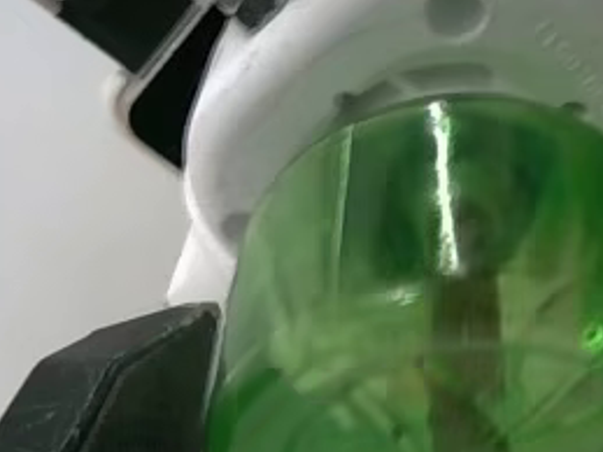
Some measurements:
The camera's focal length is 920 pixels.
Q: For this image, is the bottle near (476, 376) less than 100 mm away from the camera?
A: Yep.
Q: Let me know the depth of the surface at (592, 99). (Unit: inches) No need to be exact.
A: 4 in.
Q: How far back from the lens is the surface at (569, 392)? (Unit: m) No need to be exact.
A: 0.08 m.
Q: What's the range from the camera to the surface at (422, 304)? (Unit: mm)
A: 79 mm.
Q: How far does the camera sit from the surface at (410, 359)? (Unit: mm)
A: 79 mm.
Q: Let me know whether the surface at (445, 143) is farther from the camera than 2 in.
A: Yep.
